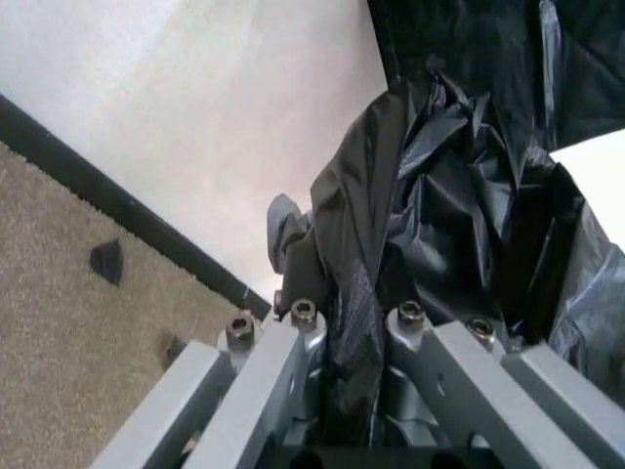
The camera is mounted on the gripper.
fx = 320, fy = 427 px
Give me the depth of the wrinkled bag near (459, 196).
approximately 137 millimeters
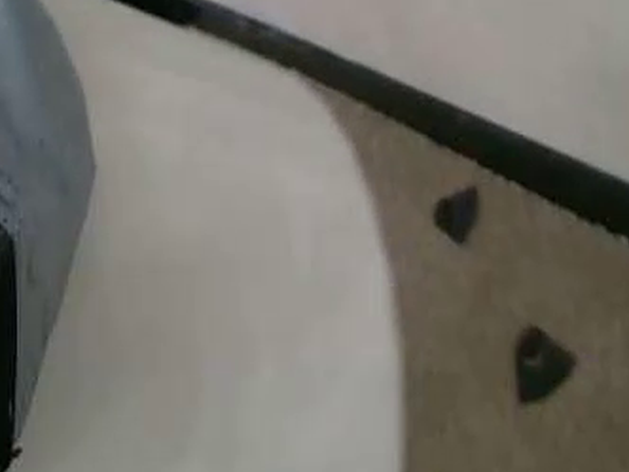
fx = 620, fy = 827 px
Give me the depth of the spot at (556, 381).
approximately 507 millimeters
